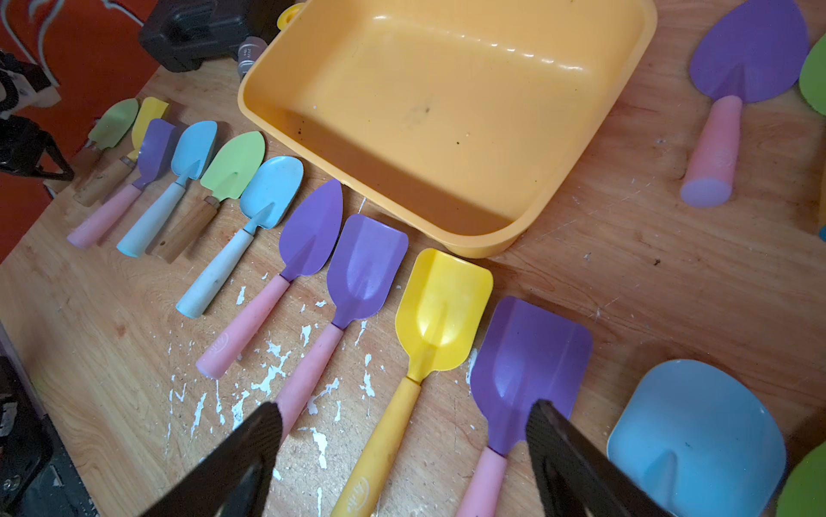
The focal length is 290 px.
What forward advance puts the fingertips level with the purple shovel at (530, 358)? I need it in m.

0.100 m

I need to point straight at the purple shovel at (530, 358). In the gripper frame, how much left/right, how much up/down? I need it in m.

Right by 0.094 m / down by 0.076 m

